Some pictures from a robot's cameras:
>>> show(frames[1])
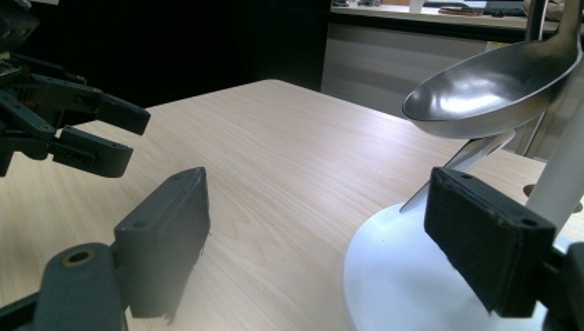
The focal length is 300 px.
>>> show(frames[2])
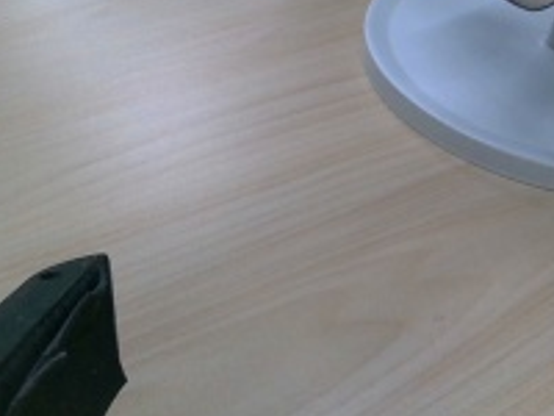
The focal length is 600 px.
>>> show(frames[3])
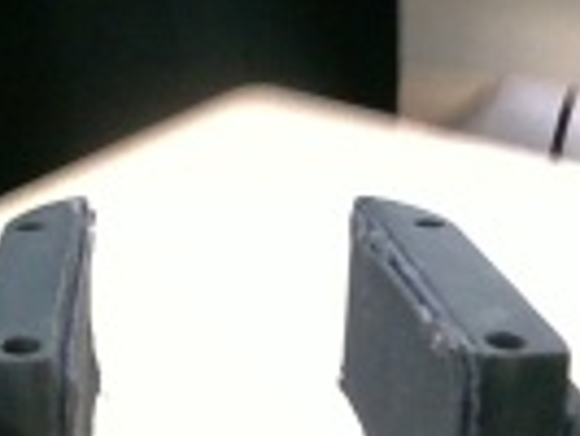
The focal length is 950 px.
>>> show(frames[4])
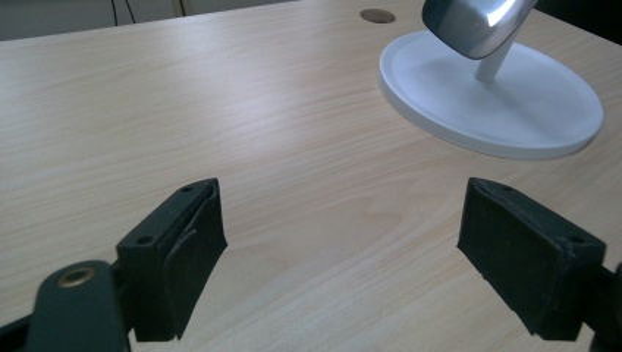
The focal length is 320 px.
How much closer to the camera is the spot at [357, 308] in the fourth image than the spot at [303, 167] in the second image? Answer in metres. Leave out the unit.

0.09

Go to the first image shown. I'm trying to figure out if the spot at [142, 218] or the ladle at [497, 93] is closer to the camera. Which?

spot at [142, 218]

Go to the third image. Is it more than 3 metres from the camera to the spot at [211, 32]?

No

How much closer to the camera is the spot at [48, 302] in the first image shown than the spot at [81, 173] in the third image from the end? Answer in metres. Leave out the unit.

0.20

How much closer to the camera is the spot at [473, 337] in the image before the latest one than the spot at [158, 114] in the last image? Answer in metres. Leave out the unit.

0.19

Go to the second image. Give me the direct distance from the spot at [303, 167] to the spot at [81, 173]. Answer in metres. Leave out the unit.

0.09

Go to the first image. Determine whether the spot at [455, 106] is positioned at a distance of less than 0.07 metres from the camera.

No

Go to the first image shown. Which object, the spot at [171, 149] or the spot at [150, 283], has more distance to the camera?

spot at [171, 149]

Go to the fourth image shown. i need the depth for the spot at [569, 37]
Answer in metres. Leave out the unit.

0.41

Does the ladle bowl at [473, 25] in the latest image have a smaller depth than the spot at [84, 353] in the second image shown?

No

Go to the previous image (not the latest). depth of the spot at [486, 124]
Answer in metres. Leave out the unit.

2.11

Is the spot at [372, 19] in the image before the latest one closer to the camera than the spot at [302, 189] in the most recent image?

No

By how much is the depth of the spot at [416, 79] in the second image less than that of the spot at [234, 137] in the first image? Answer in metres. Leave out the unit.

0.14

